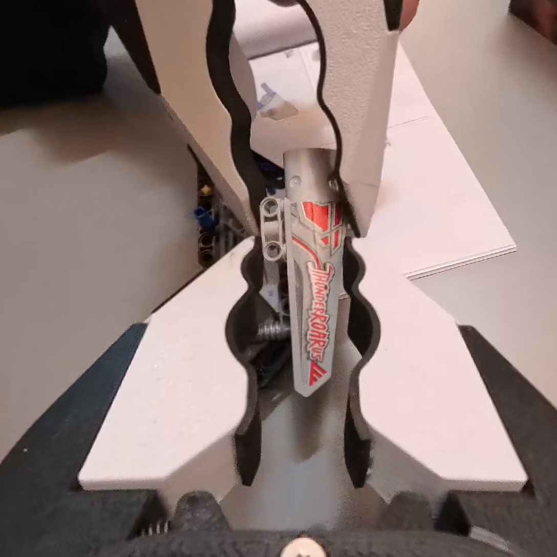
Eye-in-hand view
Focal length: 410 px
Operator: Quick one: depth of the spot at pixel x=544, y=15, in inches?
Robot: 9.9 inches.
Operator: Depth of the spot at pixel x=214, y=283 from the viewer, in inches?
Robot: 4.2 inches.
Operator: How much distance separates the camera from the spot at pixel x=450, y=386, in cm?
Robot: 7.6 centimeters.
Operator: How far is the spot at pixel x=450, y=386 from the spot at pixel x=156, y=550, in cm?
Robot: 5.5 centimeters.
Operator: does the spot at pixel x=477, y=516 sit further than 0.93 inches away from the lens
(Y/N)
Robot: Y.
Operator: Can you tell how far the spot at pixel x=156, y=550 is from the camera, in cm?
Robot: 5.2 centimeters.
